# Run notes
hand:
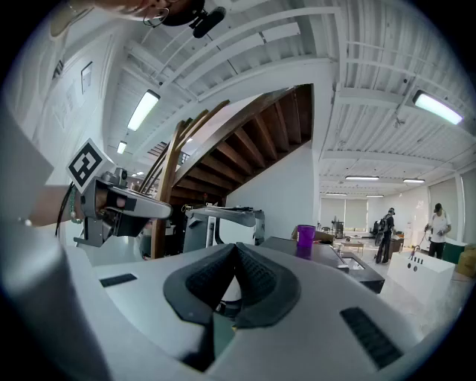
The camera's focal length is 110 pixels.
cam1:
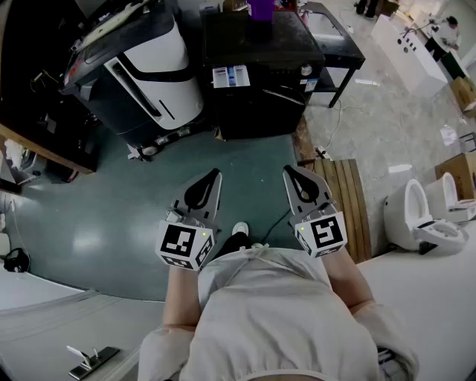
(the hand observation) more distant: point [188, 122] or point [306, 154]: point [306, 154]
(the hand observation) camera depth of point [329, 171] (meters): 3.26
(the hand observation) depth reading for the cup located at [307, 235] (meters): 0.83
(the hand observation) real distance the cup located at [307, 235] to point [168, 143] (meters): 2.38
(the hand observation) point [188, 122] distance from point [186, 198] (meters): 1.34
